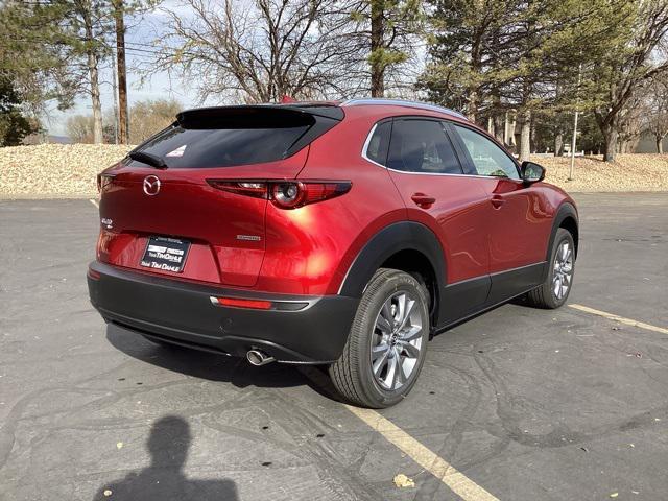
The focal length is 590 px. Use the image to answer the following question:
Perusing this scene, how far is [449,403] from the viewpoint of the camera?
353cm

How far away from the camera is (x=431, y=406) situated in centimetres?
350

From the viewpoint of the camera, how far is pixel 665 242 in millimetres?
10094

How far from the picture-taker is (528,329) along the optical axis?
503 centimetres

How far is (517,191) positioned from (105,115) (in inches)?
2070

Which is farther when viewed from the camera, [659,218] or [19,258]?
[659,218]

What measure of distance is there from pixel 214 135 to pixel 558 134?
143 feet

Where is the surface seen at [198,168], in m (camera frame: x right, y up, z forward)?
(-0.71, 0.43, 3.11)

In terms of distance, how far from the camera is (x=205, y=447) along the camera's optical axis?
2.98 metres

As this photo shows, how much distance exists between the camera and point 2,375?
391 cm

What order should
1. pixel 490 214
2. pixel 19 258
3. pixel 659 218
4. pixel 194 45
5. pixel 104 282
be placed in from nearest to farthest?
pixel 104 282
pixel 490 214
pixel 19 258
pixel 659 218
pixel 194 45

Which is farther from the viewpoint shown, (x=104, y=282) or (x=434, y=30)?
(x=434, y=30)

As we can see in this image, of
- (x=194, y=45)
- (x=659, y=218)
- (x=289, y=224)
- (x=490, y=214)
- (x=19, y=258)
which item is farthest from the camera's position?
(x=194, y=45)

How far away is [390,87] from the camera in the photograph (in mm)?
21250

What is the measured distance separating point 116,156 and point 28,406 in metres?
20.1

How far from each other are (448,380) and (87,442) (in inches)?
86.4

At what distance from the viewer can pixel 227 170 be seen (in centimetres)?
299

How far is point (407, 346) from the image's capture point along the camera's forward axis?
11.6 ft

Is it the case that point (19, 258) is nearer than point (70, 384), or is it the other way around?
point (70, 384)

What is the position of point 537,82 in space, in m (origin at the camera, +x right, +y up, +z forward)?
(8.01, 6.61, 23.30)

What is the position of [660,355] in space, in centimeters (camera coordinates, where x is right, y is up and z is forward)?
(241, -78, 437)

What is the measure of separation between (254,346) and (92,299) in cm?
128

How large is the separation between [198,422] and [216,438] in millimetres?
228
